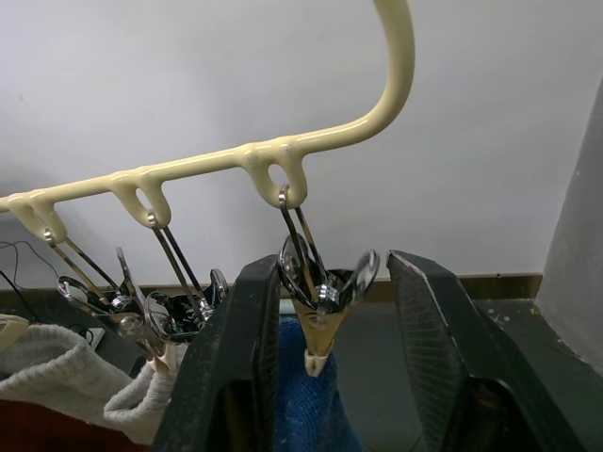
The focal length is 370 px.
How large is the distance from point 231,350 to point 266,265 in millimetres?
31

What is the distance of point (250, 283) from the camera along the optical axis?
82 mm

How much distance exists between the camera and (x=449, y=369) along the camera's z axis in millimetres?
65

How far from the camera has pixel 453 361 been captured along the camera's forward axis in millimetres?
64

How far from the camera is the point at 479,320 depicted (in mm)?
69

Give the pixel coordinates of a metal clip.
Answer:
(318, 299)

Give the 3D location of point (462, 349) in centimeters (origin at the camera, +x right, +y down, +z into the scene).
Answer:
(2.8, 2.2, 6.3)

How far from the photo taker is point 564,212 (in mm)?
801

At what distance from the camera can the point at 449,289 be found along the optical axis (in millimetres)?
76

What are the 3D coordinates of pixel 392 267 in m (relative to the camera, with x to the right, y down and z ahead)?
(0.026, 0.012, 0.104)

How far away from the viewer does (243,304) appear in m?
0.07

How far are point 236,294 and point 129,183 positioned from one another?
71 millimetres

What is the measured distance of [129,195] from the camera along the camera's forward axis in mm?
129
